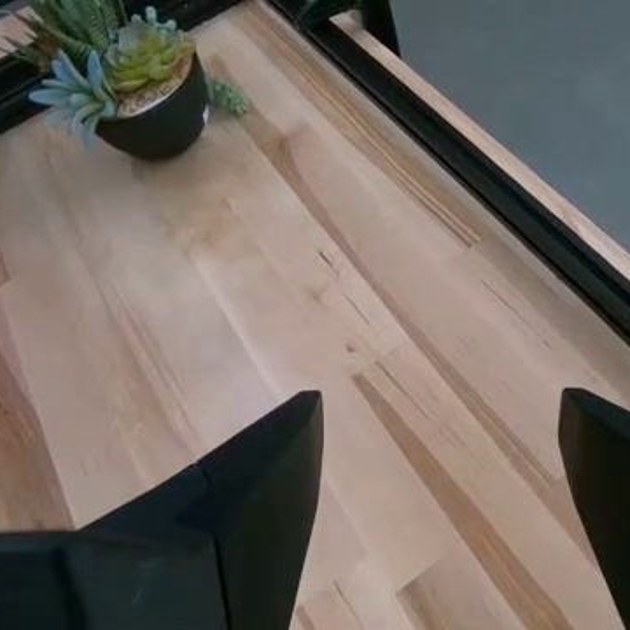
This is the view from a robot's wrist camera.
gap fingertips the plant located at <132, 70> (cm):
40.1
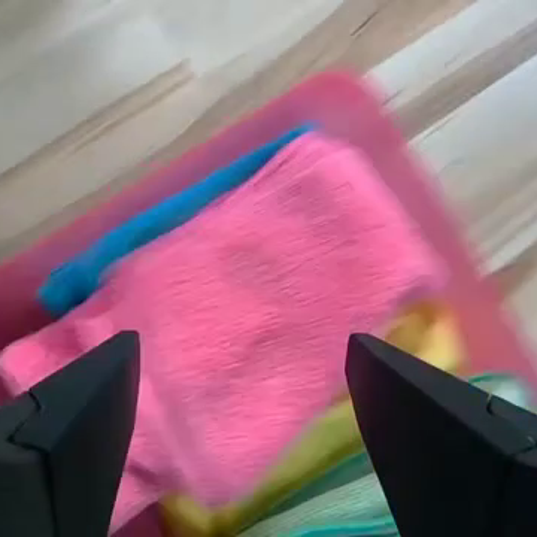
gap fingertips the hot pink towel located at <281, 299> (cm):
7.4
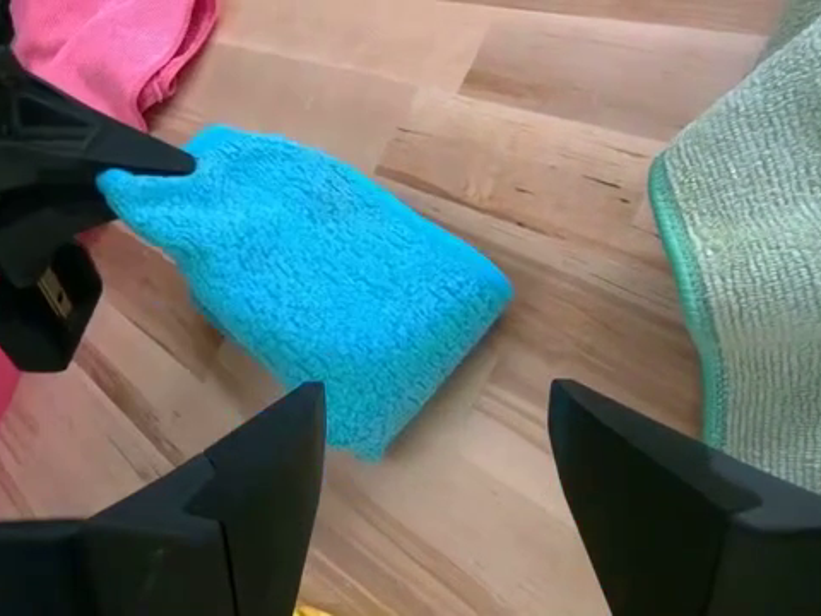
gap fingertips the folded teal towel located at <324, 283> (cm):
9.3
